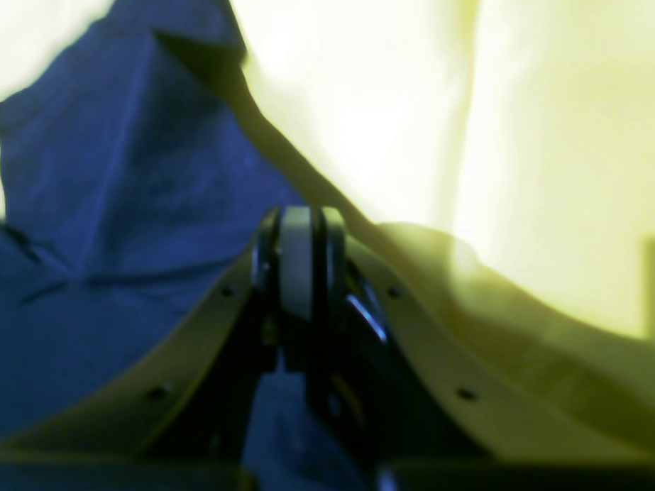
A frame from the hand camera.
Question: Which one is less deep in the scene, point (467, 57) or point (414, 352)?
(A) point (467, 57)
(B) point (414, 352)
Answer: B

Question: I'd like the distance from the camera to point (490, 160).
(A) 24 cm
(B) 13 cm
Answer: B

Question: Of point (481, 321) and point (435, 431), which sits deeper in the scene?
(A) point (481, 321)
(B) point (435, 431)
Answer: A

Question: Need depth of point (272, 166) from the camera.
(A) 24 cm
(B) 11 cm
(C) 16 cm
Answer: C

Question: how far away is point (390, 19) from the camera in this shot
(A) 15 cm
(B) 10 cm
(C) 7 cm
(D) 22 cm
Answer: A

